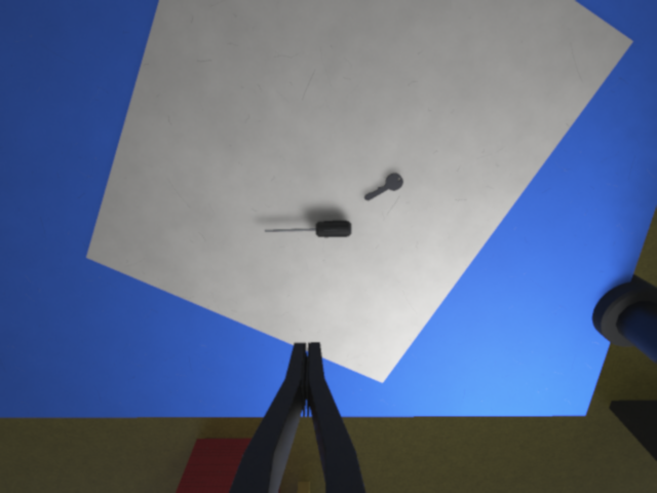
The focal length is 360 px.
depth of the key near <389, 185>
419 millimetres

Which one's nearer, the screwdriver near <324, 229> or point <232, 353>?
the screwdriver near <324, 229>

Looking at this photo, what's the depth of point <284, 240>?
450 millimetres

